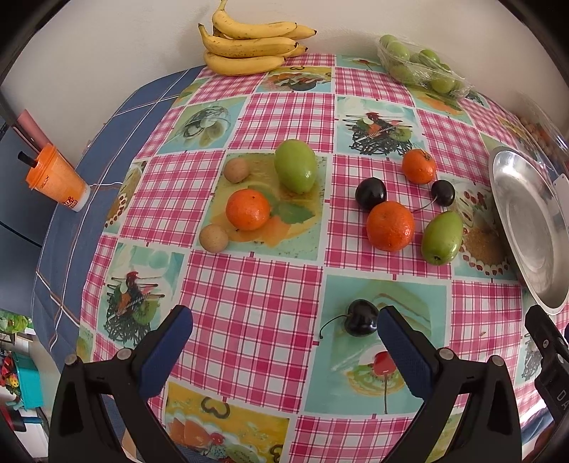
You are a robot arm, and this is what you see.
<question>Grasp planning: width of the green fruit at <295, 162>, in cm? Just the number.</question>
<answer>3.8</answer>
